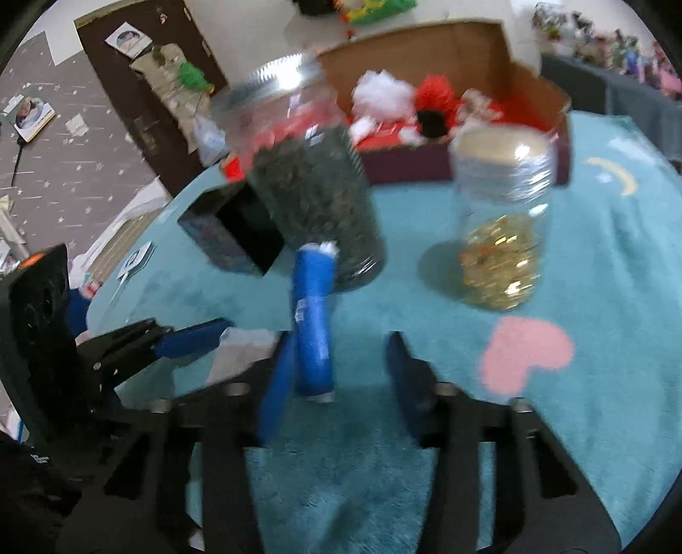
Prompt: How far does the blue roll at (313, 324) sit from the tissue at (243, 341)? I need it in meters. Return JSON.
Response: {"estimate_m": 0.06}

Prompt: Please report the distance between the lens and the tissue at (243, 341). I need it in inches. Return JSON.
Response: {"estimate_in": 6}

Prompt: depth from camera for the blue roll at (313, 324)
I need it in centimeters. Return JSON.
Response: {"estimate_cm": 12}

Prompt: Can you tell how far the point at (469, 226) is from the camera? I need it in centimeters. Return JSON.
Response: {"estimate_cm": 9}

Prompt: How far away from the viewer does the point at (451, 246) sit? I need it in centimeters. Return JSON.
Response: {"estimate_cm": 15}

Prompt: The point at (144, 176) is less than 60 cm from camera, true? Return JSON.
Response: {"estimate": false}

